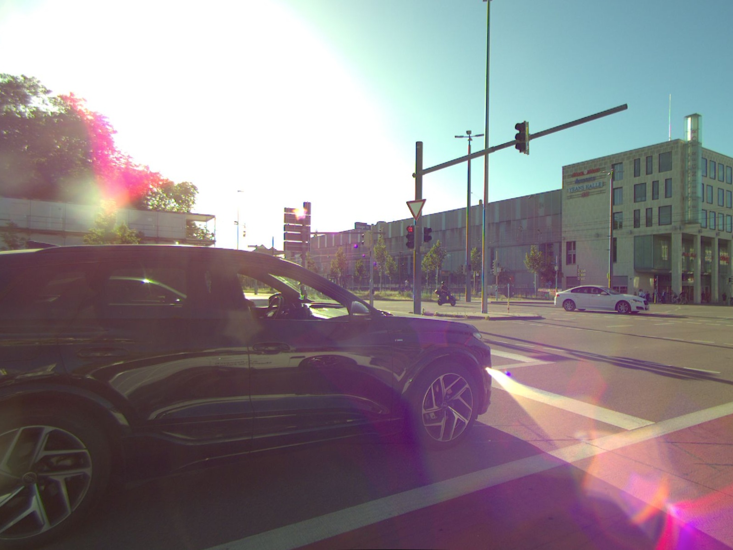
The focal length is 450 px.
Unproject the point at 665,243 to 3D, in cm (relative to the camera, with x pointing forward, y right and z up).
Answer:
(6252, 4328, 438)

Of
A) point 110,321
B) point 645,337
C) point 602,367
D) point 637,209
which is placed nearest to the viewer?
point 110,321

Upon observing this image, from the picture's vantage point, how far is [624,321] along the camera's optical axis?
16041mm

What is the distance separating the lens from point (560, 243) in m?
72.0

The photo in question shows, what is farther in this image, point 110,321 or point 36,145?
point 36,145

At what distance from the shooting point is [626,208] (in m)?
62.9

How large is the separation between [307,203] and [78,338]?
31673 millimetres

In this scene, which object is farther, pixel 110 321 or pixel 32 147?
pixel 32 147

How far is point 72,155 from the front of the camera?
159 feet

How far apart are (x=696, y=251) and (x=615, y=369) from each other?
67.9 meters

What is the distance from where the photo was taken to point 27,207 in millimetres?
41252

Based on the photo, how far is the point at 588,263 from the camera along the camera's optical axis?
222 feet

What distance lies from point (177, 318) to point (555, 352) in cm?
771

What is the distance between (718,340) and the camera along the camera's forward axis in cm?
1085

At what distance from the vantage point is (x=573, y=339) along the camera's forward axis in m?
10.6

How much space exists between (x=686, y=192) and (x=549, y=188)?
2101cm

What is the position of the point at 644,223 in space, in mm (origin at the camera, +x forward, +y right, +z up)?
(60806, 38966, 6869)

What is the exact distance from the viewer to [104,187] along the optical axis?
165 ft

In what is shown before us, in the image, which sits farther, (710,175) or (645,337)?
(710,175)

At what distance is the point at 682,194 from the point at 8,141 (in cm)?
7747

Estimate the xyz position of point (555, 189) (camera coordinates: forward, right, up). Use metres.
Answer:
(73.19, 31.49, 13.69)

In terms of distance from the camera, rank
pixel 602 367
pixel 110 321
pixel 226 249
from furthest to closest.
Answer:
pixel 602 367
pixel 226 249
pixel 110 321

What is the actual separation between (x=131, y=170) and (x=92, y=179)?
5.40 m
